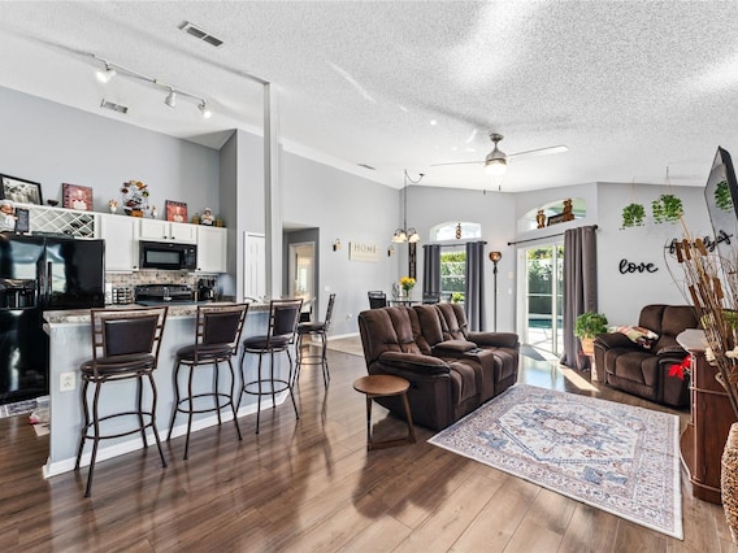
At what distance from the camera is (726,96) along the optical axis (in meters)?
2.79

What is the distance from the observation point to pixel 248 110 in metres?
4.82

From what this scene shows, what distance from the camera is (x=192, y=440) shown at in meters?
2.87

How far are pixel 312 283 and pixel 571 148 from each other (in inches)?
204

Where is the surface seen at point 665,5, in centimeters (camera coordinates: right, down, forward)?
(170, -155, 206)

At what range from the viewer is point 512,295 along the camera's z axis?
24.0ft

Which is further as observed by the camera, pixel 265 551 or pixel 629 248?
pixel 629 248

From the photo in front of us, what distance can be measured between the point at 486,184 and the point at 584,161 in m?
2.26

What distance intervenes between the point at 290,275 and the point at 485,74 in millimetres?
6045

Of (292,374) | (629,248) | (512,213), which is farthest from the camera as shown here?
(512,213)

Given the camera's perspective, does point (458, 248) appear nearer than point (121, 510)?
No

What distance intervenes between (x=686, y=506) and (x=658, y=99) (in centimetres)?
303

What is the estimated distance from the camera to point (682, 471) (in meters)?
2.48

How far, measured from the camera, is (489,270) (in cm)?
752

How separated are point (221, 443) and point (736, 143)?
5.48 meters

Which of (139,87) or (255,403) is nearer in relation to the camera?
(255,403)

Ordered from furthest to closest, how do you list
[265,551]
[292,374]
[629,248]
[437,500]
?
1. [629,248]
2. [292,374]
3. [437,500]
4. [265,551]

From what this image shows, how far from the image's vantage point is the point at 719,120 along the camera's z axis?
3144mm

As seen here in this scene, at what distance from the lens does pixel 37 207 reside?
165 inches

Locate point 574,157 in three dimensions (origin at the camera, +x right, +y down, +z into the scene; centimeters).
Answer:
(265, -153, 462)

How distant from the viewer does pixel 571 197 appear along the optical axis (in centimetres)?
614

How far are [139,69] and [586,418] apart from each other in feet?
18.7

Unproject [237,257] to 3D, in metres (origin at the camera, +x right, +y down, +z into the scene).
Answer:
(-2.13, -0.30, 5.74)
